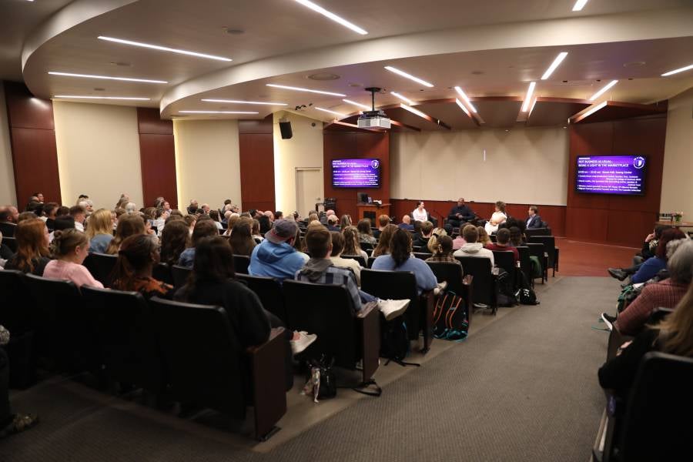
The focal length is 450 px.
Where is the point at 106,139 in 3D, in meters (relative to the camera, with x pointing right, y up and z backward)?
(-6.11, 2.33, -11.34)

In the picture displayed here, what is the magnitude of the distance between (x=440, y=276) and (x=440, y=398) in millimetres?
1592

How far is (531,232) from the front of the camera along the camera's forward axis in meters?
7.91

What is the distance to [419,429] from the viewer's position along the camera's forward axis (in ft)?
8.64

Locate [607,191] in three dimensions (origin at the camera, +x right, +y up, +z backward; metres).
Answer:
(6.19, 0.94, -10.55)

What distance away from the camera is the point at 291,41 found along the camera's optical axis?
624 centimetres

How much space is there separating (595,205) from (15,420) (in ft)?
38.5

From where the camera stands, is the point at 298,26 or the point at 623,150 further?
the point at 623,150

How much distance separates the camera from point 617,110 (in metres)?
9.53

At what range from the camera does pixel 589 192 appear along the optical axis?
10977 millimetres

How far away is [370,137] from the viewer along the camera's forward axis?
14094 millimetres

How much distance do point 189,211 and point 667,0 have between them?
879cm

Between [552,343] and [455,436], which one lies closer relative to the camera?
[455,436]

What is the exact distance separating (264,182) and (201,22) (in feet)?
27.2

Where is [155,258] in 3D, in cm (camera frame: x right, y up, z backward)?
(-117, -17, -274)

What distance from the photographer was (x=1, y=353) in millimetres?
2492

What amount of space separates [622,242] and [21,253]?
1146 centimetres

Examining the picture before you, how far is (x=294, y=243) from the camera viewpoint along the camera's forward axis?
13.3ft

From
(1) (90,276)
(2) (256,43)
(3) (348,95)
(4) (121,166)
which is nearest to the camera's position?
(1) (90,276)

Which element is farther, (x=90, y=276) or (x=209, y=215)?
(x=209, y=215)

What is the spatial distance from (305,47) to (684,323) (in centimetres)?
605

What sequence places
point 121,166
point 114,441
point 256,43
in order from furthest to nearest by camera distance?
point 121,166 → point 256,43 → point 114,441

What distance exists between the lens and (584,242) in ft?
36.7
